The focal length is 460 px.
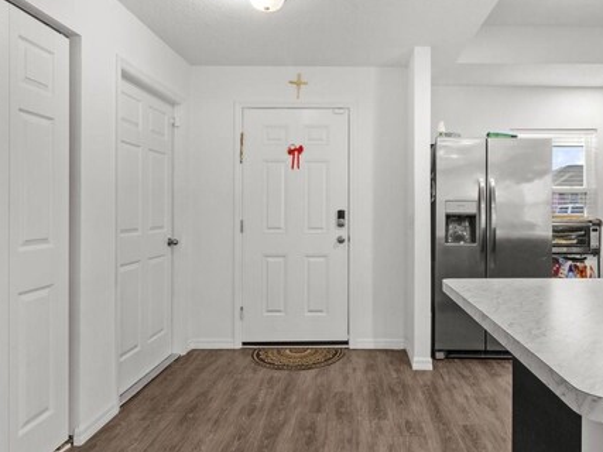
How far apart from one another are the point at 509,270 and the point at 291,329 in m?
1.85

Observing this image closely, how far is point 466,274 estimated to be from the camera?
3.46 metres

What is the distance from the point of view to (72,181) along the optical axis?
2424 mm

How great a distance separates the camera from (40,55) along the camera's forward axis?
2.17 meters

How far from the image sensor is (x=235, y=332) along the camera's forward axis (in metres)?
3.96

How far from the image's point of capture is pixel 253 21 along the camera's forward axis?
2978 mm

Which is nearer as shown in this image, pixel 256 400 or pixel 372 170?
pixel 256 400

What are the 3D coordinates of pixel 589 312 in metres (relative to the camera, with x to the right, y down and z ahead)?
(0.71, 0.21, 1.06)

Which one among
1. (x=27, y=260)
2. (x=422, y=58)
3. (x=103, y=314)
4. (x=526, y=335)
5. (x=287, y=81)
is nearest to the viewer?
(x=526, y=335)

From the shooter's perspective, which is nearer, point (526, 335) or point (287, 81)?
point (526, 335)

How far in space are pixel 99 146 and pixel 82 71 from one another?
0.39 m

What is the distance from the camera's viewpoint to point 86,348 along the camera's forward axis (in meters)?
2.50

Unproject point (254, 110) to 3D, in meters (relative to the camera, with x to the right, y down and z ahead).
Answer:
(-0.38, -0.98, 3.93)

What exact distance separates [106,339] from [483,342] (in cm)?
263

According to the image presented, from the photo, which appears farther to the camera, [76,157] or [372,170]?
[372,170]

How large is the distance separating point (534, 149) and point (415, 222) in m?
1.13

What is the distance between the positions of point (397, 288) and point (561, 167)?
2.07 metres

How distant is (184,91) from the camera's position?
3.82 metres

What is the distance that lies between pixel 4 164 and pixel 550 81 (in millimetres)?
4129

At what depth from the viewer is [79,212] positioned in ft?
7.95

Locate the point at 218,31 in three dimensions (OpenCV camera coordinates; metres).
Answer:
(-0.56, -1.33, 3.18)

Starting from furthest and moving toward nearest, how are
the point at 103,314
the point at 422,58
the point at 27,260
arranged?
the point at 422,58 > the point at 103,314 > the point at 27,260

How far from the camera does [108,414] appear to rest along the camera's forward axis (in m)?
2.69
